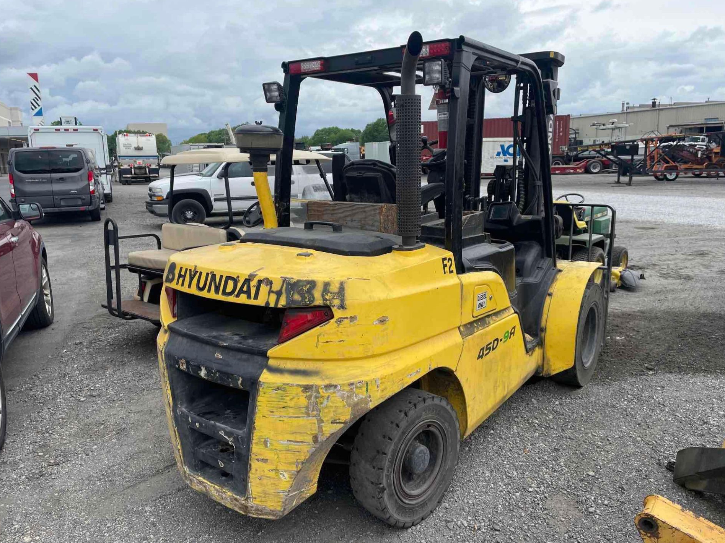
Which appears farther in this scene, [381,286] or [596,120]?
[596,120]

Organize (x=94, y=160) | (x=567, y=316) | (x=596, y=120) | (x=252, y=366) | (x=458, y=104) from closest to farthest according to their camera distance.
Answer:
1. (x=252, y=366)
2. (x=458, y=104)
3. (x=567, y=316)
4. (x=94, y=160)
5. (x=596, y=120)

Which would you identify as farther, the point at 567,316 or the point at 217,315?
the point at 567,316

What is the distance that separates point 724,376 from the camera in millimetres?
4768

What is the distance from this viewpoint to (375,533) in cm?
290

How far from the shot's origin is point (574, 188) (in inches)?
952

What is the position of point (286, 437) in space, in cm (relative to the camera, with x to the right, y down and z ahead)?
(-33, 72, 245)

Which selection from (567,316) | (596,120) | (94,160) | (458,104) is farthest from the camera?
(596,120)

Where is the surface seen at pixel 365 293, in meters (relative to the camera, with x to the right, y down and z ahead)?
(0.01, 0.10, 2.49)

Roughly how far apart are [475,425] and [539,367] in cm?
103

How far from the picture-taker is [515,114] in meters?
4.87

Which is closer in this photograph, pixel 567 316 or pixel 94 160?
pixel 567 316

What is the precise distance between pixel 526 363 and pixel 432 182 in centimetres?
138

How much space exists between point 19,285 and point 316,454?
13.3ft

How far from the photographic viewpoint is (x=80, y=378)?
16.4 ft

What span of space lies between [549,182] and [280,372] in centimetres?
260

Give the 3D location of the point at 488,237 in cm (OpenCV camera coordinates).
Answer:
(81, -22, 365)

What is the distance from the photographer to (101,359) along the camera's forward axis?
5.46 m

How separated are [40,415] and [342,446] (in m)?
2.74

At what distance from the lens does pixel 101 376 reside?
16.5 feet

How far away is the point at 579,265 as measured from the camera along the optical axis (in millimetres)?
4532

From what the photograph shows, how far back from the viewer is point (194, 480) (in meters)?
2.75

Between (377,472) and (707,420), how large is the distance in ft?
9.03
